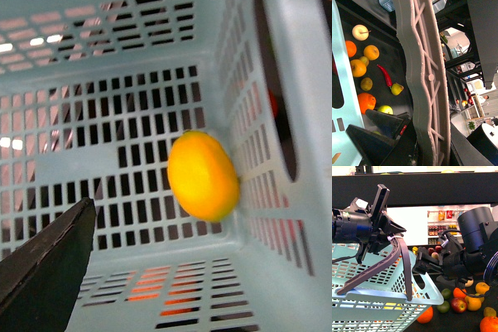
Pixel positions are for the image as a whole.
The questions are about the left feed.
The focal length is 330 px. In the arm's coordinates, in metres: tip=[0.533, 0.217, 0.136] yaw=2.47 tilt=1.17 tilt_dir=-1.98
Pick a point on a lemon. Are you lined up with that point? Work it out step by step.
Lemon: pixel (202, 175)
Spot straight below the gripper: (303, 264)
Error right in the picture ~ -0.086 m
Error up in the picture ~ 0.091 m
Picture right, in the arm's axes = (cos(yaw), sin(yaw)) = (cos(2.47), sin(2.47)) = (-0.783, 0.622)
Picture up, in the arm's axes = (-sin(yaw), cos(yaw)) = (-0.622, -0.783)
Move = error right * picture right + error up * picture up = -0.086 * (-0.783, 0.622) + 0.091 * (-0.622, -0.783) = (0.011, -0.125) m
Goal = tip + move = (0.533, 0.217) + (0.011, -0.125) = (0.544, 0.092) m
Length of the move = sqrt(0.011**2 + (-0.125)**2) = 0.125 m
Lined up (within 0.02 m)? 0.125 >= 0.02, so no
